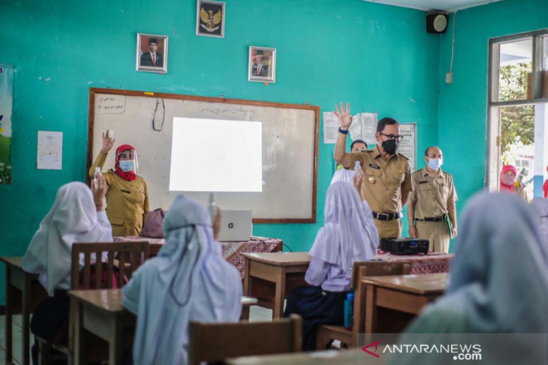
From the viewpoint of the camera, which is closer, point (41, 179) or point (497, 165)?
point (41, 179)

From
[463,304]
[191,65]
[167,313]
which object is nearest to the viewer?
[463,304]

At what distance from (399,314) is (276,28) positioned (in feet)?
14.1

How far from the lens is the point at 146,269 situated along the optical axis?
2.51 metres

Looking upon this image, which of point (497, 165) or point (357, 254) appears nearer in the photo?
point (357, 254)

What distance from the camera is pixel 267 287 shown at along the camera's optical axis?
4.68 meters

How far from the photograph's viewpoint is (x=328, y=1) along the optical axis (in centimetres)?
744

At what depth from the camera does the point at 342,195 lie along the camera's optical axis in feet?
13.3

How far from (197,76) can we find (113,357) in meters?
4.39

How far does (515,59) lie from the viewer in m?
7.43

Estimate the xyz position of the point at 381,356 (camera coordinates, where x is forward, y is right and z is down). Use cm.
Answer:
(297, 48, 79)

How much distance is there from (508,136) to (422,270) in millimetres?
3622

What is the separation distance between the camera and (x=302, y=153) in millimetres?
7234

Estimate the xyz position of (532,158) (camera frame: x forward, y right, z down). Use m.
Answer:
(7.26, 2.84, -0.27)

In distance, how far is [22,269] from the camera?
12.8ft

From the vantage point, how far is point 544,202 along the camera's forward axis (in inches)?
193

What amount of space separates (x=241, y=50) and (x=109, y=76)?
1.43 metres

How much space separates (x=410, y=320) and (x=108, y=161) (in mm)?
3613

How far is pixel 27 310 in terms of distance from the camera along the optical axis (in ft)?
12.9

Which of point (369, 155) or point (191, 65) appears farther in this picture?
point (191, 65)

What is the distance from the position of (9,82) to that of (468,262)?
5.34m

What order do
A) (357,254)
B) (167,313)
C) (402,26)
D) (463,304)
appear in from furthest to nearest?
(402,26)
(357,254)
(167,313)
(463,304)

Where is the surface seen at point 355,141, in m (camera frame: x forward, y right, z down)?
(7.46, 0.92, -0.46)
